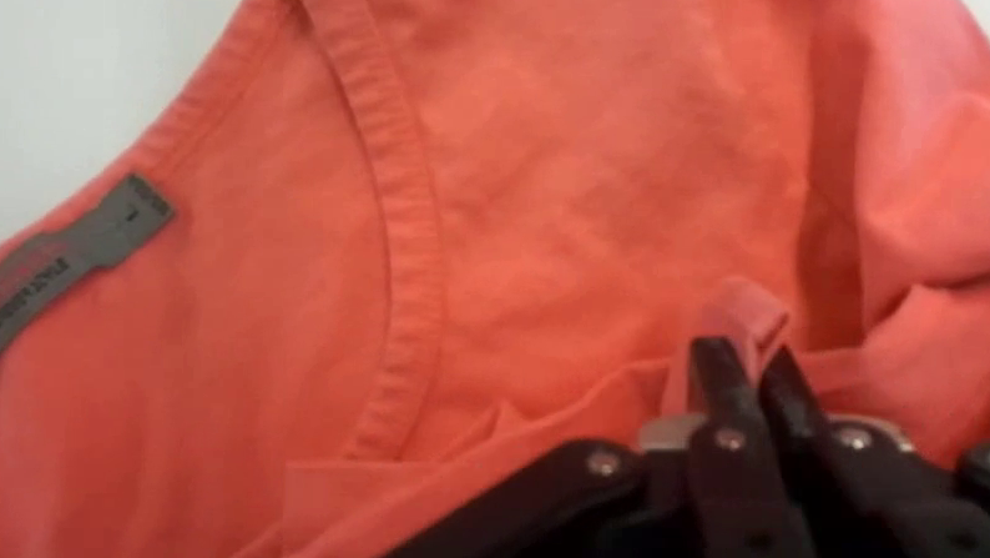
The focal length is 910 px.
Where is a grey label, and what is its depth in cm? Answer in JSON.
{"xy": [55, 257], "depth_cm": 20.4}
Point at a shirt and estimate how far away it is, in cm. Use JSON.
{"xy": [592, 114], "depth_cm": 20.9}
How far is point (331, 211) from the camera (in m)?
0.21
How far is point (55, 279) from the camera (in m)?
0.20
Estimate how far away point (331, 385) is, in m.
0.21
